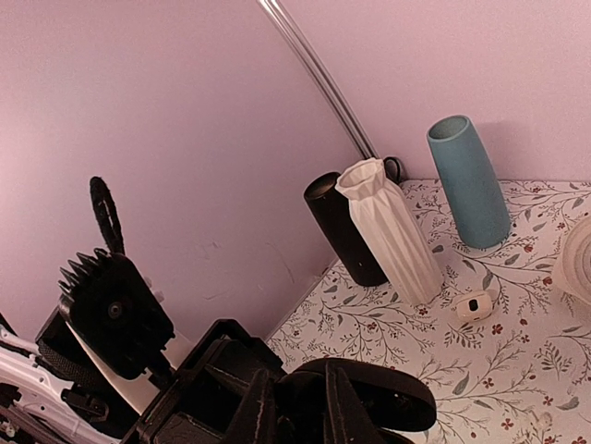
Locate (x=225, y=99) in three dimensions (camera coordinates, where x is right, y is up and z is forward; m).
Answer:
(-0.146, 0.248, 0.609)

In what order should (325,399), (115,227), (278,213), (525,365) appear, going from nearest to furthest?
(325,399) < (115,227) < (525,365) < (278,213)

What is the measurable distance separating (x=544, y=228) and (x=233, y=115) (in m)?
0.625

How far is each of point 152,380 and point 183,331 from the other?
510mm

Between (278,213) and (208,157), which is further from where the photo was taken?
(278,213)

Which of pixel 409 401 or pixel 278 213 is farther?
pixel 278 213

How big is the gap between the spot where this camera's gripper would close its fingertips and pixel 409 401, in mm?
35

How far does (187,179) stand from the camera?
587 mm

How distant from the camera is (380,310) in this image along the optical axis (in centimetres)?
51.4

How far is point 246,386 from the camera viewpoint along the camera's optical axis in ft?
0.408

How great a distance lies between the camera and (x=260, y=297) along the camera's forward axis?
68.6 cm

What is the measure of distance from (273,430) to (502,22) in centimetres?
55.3

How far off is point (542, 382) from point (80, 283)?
17.19 inches

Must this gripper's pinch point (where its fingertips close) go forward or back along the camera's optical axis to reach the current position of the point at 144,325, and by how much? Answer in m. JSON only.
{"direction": "forward", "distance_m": 0.022}

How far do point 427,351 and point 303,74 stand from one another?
637 mm

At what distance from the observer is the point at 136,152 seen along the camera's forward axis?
0.527 m

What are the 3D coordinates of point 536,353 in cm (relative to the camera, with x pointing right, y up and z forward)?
(29.8, -16.7, 29.0)

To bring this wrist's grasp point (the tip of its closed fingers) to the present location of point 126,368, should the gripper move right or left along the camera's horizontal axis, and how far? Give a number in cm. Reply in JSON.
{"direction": "left", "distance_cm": 7.2}

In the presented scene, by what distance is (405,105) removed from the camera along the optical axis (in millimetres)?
618

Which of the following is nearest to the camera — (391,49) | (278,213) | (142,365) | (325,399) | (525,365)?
(325,399)

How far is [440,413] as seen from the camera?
0.315 m

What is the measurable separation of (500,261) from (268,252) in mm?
467

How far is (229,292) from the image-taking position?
64.8cm

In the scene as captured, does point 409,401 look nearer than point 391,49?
Yes

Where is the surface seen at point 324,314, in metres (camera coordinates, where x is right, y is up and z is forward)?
(0.054, -0.181, 0.588)

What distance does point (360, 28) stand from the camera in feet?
1.782

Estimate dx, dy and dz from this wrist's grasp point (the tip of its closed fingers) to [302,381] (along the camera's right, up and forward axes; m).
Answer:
(0.000, 0.006, -0.010)
